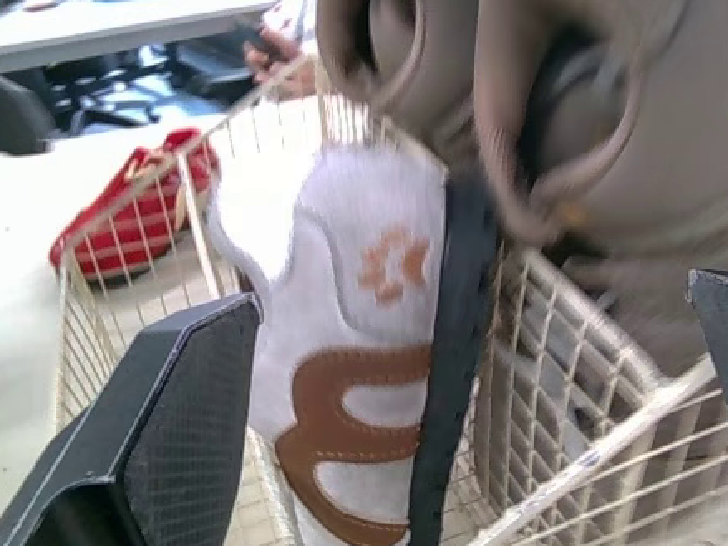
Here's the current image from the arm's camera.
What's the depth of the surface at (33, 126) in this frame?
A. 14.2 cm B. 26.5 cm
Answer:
B. 26.5 cm
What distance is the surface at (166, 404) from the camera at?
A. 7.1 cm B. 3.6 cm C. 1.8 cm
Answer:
A. 7.1 cm
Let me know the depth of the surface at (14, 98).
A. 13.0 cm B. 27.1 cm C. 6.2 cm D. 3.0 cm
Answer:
B. 27.1 cm
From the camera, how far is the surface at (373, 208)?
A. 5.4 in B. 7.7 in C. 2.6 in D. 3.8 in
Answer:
A. 5.4 in
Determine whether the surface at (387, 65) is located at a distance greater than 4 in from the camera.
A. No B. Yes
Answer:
B. Yes
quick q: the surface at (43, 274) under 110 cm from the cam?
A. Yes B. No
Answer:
A. Yes
